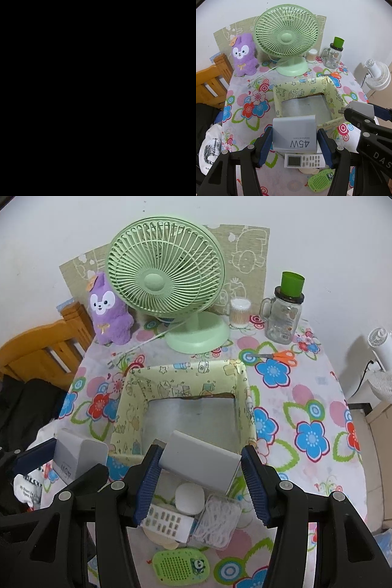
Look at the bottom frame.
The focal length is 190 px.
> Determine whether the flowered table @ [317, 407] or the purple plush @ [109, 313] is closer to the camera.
The flowered table
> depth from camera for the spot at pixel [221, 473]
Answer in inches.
3.8 in
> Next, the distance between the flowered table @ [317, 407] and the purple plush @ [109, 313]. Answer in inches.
21.9 in
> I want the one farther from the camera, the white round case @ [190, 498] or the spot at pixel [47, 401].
The spot at pixel [47, 401]
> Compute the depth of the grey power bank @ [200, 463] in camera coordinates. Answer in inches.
3.9 in
